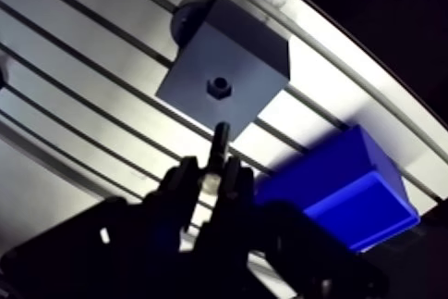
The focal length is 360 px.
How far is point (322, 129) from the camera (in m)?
0.36
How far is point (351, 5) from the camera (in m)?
1.17
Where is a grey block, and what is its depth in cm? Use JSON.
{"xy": [231, 47], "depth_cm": 23.5}
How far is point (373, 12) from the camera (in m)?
1.18
